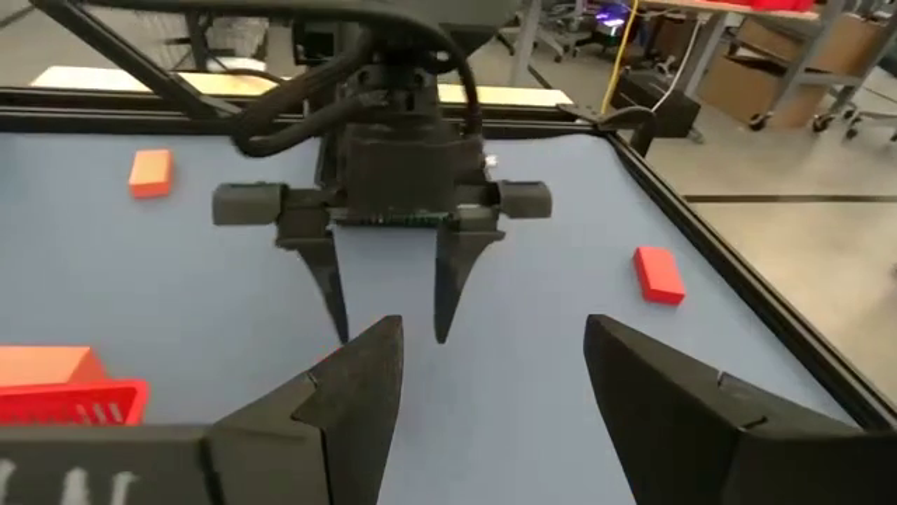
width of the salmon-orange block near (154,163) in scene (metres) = 0.03
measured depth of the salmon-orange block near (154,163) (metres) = 0.42
